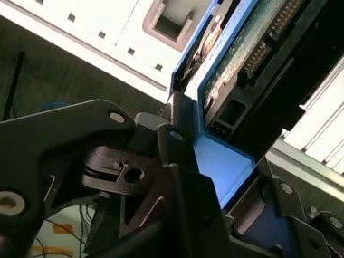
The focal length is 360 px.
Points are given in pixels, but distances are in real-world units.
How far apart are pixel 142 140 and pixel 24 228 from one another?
5.4 centimetres

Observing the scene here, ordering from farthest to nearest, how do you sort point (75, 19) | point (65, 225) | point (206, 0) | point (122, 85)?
point (65, 225) → point (122, 85) → point (75, 19) → point (206, 0)

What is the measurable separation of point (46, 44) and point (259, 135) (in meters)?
1.292

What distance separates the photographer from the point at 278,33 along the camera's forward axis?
0.380 ft

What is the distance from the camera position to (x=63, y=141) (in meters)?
0.091

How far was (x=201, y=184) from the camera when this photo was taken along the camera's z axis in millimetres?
94

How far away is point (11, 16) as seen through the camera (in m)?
0.446

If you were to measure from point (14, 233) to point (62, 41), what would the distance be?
1.392ft

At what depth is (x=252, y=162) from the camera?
5.16 inches

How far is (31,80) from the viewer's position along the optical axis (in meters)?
1.361

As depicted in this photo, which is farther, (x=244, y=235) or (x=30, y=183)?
(x=244, y=235)

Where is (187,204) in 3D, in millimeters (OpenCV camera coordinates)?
(4, 18, 84)

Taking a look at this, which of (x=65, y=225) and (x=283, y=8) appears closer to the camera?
(x=283, y=8)

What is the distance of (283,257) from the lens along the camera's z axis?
0.092 m

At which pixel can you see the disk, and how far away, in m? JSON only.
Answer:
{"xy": [258, 32], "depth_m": 0.125}

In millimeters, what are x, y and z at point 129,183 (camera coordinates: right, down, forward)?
(-13, 17, 109)

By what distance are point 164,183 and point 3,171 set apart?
0.130 ft

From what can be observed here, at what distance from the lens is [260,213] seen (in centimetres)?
11.9
